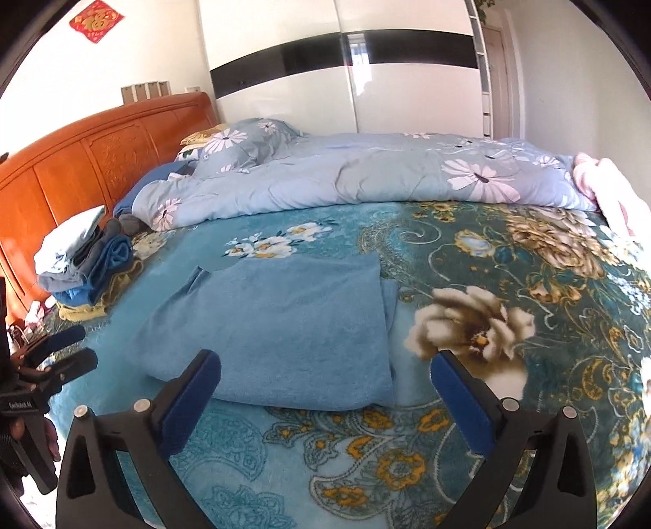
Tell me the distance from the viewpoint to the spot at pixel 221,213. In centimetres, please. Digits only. 64.2
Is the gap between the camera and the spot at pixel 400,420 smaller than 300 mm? Yes
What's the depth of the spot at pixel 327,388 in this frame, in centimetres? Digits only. 20.8
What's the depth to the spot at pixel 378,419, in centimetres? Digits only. 18.8
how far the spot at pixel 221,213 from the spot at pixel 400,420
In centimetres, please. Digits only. 65.8
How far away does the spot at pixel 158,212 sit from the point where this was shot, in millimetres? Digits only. 716
